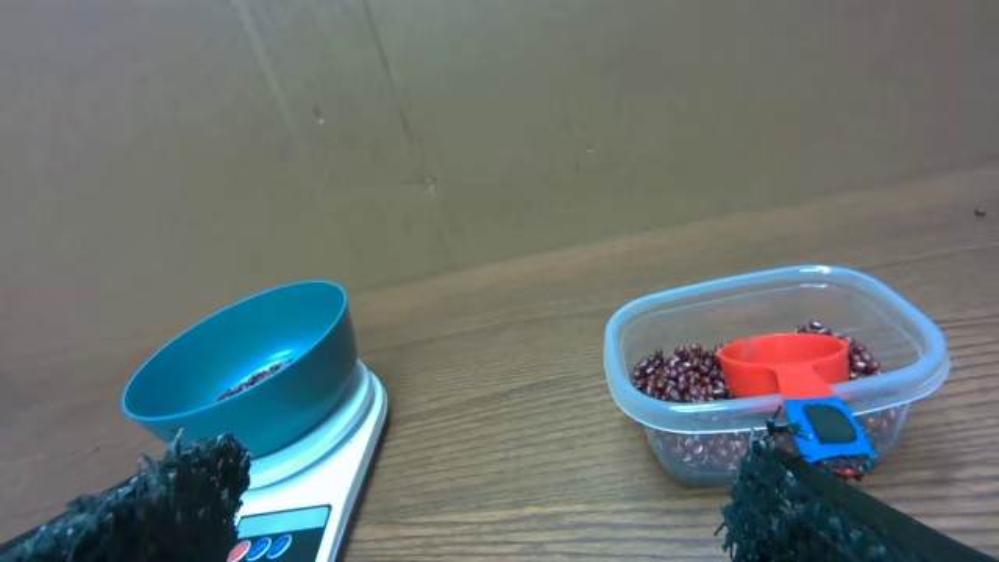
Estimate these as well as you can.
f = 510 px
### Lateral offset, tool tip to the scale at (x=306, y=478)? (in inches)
Left by 5.1 inches.

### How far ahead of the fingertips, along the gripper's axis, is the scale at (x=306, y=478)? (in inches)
7.2 inches.

